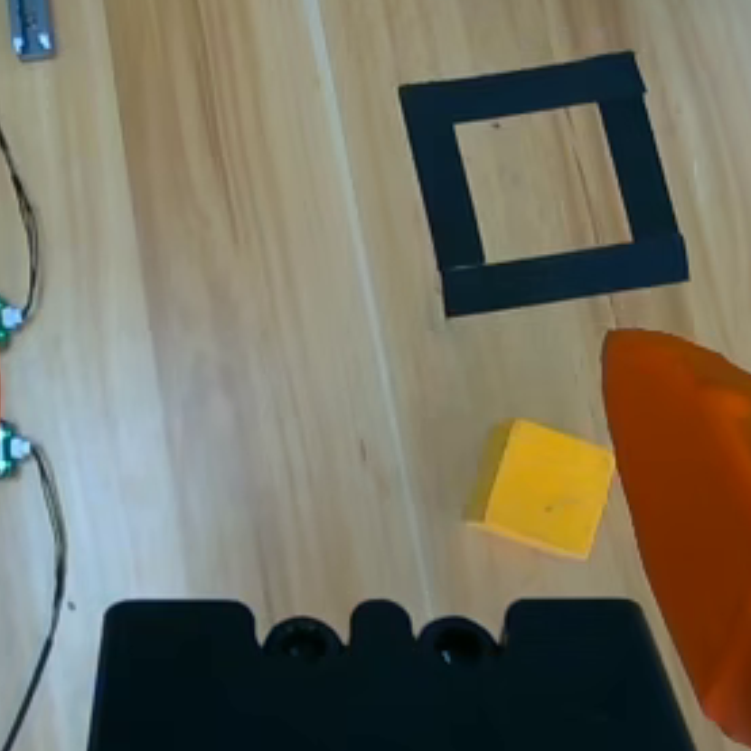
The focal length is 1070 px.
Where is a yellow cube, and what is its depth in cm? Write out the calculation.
Pixel: (546, 478)
Opposite edges: (487, 470), (604, 506)
Apparent span = √((604 - 487)² + (506 - 470)²) = 122 px
True span ≈ 4.3 cm
Depth = focal length · true span / apparent span = 1070 · 4.3 / 122 = 37.7 cm
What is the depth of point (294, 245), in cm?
43.7
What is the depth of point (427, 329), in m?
0.43
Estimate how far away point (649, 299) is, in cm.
43.2
